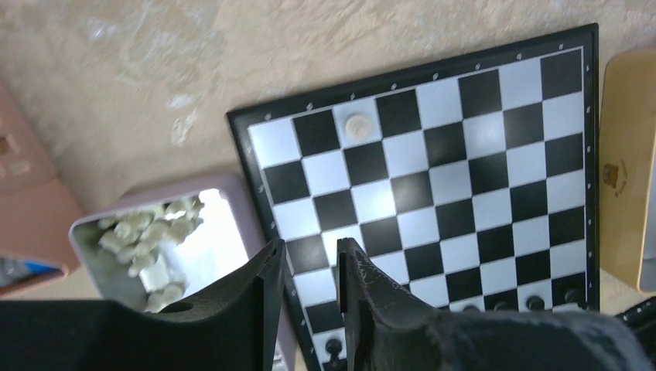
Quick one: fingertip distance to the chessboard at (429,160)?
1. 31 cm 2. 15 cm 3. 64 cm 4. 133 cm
2. 15 cm
